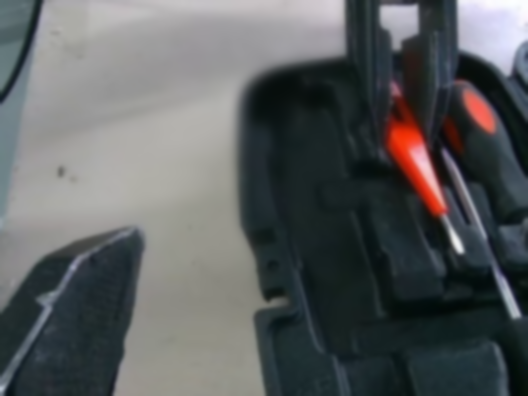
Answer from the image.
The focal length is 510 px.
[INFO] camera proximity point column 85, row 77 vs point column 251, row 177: point column 251, row 177
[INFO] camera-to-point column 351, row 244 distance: 21.2 centimeters
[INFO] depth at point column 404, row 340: 18.7 centimeters
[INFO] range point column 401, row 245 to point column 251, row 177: 7.0 centimeters
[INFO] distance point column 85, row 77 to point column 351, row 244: 19.8 centimeters
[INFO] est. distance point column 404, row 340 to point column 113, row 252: 13.4 centimeters
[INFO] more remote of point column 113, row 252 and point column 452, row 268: point column 452, row 268
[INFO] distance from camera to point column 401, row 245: 19.8 centimeters
